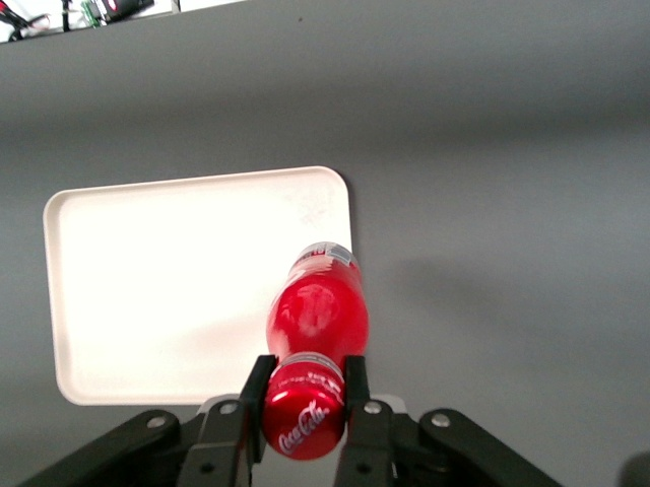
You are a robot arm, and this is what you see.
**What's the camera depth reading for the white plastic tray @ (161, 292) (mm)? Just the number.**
464

